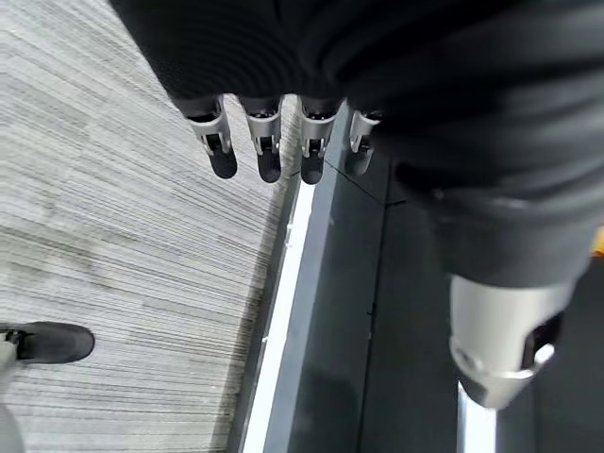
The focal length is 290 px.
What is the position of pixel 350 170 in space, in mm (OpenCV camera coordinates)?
(25, -43, 171)

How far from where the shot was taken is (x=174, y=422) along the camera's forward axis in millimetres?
626

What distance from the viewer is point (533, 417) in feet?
1.697

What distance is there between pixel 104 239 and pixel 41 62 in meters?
0.340

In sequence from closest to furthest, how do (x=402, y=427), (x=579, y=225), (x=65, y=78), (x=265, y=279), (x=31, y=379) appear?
(x=579, y=225), (x=31, y=379), (x=65, y=78), (x=402, y=427), (x=265, y=279)

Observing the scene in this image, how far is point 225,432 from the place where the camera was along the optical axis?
0.694 meters

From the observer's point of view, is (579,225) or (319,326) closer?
(579,225)

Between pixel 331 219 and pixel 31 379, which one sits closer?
pixel 31 379

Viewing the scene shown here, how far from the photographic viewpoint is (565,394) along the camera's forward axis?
1.632 feet

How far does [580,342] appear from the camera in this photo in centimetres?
50.7

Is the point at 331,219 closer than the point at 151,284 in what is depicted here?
No

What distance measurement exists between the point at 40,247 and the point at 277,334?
45.8cm

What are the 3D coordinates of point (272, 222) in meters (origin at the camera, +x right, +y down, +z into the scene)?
(-0.101, -0.063, 0.834)

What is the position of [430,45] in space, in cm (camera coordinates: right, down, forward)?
(1.7, -2.8, 4.2)

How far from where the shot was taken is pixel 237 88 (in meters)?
0.073

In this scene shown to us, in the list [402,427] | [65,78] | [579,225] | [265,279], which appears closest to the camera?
[579,225]

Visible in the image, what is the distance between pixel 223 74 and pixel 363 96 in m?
0.035

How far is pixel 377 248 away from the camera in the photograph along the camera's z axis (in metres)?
0.884

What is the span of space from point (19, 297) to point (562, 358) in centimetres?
93.6

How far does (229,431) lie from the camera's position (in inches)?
27.20

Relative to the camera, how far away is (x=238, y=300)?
2.450 ft

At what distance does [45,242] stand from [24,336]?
16.0 cm

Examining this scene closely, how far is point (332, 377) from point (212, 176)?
576 millimetres
